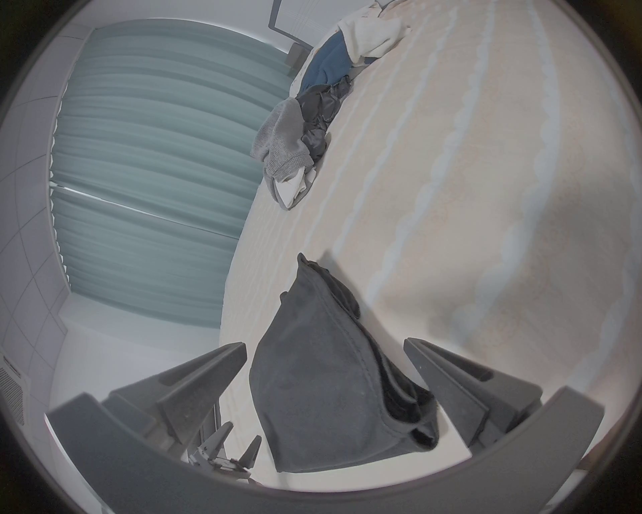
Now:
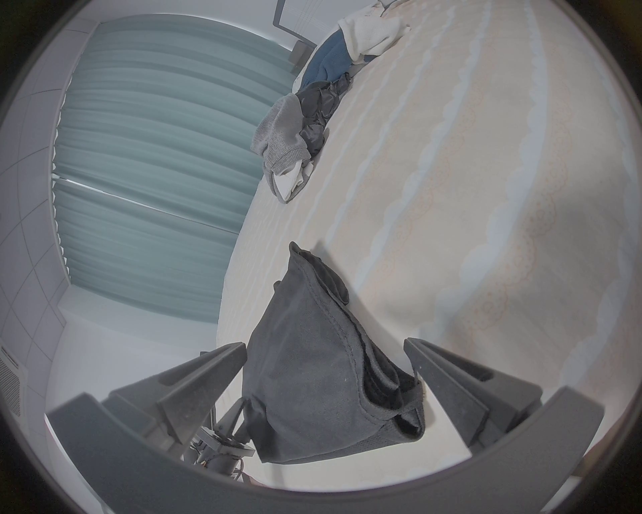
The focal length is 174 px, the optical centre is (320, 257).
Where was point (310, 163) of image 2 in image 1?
[313, 169]
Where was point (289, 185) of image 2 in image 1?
[291, 192]
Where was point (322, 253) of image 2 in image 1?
[330, 264]
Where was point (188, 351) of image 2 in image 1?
[191, 357]
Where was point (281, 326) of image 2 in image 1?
[290, 339]
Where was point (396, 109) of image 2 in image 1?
[402, 115]
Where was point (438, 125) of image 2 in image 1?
[449, 135]
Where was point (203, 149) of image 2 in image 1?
[202, 154]
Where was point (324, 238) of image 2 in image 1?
[331, 249]
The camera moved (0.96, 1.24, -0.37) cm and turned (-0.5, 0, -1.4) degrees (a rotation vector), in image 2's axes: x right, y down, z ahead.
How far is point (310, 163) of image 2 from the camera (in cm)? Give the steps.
Same point in image 1: (313, 169)
Lens distortion: too large to triangulate
Estimated depth: about 31.0 cm
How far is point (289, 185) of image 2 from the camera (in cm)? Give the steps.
Same point in image 1: (291, 192)
Lens distortion: small
With the camera's turn undone = (291, 192) rotated by (0.5, 0, 1.4) degrees = (293, 190)
Shift in y = 190 - 185 = 5 px, too small to triangulate
Estimated depth: about 32.8 cm
